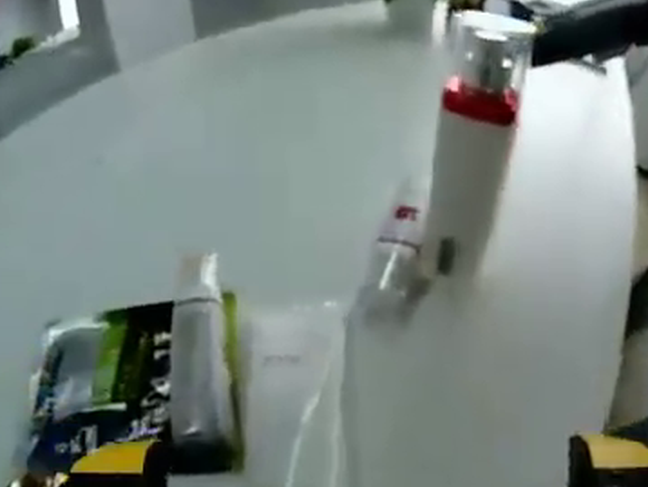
Taking the tall white pump bottle at (475, 142) as the closer one, how much farther is the white tabletop at (189, 162)?
[A] 9.1 inches [B] 4.6 inches [C] 2.3 inches
-> [A]
Straight-line distance, the white tube at (295, 466) to the slimmer tube at (200, 368)?
[A] 0.5 inches [B] 1.5 inches [C] 0.8 inches [D] 2.7 inches
-> [D]
Depth comparison between the white tube at (295, 466) and point (33, 200): which is farther?
[A] the white tube at (295, 466) [B] point (33, 200)
-> [B]
For this image, is the green sachet at (100, 384) less than 20 inches away from the camera?
[A] No [B] Yes
-> [B]
